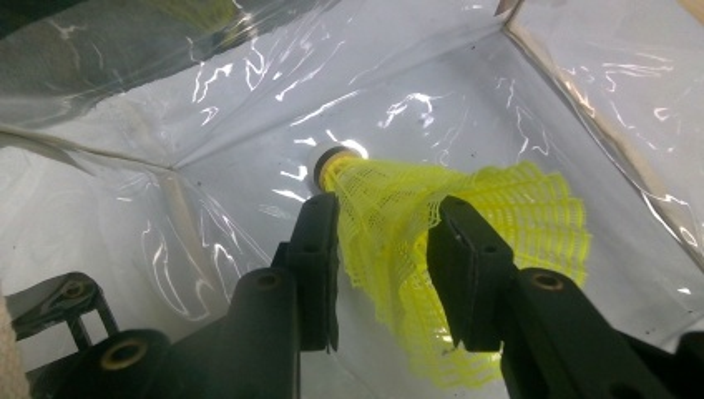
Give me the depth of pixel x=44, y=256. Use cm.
About 20.2 cm from the camera.
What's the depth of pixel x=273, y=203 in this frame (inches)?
The camera is 8.1 in from pixel x=273, y=203.
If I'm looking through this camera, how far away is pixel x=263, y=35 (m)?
About 0.245 m from the camera.
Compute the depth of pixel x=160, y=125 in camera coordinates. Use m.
Approximately 0.225 m.
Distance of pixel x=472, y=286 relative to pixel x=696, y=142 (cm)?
About 23.3 cm apart.
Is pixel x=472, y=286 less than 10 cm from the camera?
Yes.
